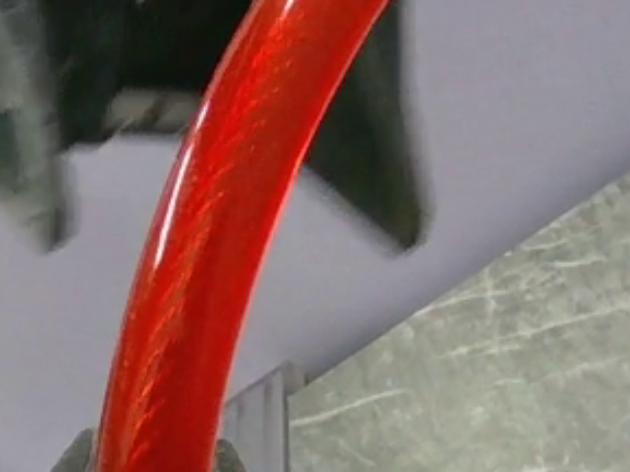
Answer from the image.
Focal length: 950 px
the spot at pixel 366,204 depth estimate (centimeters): 27.2
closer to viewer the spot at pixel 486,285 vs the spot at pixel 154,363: spot at pixel 154,363
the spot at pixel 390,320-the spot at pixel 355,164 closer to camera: spot at pixel 355,164
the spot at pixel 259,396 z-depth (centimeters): 75.0
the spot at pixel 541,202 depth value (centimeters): 65.9
